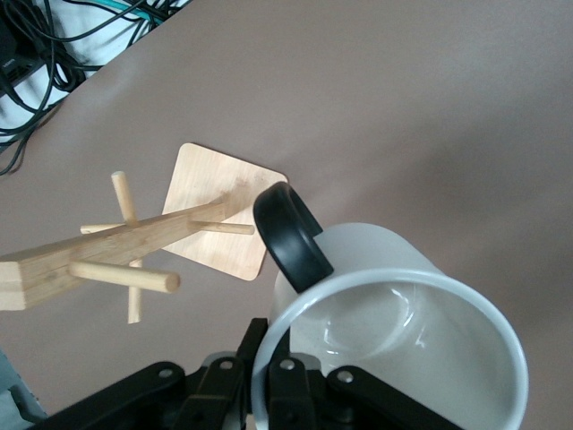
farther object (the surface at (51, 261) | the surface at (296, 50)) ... surface at (296, 50)
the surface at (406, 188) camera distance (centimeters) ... 46
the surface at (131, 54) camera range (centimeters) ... 49
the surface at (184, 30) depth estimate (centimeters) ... 48
